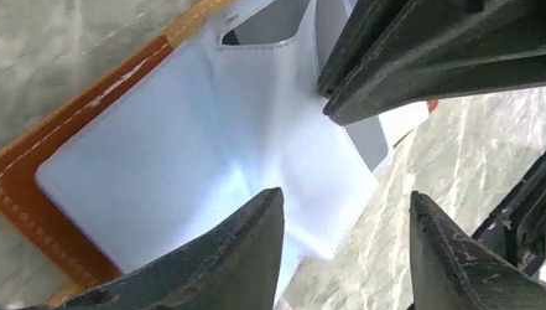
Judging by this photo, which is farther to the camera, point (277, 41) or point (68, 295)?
point (277, 41)

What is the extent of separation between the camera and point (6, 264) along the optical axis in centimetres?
14.5

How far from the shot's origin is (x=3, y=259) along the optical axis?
0.144m

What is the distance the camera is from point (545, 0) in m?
0.134

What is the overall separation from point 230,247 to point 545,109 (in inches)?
13.11

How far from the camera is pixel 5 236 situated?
5.63 inches

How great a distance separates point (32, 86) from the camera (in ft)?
0.456

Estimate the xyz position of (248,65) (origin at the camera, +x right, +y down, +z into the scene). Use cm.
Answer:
(-0.7, -2.8, 16.9)

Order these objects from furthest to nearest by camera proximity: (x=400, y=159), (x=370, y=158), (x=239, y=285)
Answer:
(x=400, y=159) > (x=370, y=158) > (x=239, y=285)

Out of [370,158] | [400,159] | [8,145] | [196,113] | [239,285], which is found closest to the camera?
[239,285]

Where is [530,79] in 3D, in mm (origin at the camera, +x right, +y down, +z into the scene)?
(82, -24, 159)

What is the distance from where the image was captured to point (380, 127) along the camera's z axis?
0.222m

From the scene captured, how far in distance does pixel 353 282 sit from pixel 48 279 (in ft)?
0.443

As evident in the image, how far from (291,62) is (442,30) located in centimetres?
6.2

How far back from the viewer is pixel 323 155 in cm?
19.7

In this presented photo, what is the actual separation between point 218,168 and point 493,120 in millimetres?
205

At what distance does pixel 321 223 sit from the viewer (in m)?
0.202

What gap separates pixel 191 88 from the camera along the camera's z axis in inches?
6.29

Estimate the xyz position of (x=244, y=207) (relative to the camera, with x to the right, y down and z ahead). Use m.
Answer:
(-0.006, 0.012, 0.129)

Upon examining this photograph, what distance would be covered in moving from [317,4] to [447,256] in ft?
0.394

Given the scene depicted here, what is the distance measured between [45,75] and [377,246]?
0.165 meters

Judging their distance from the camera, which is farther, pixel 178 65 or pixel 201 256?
pixel 178 65

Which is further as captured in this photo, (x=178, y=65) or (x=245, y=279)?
(x=178, y=65)
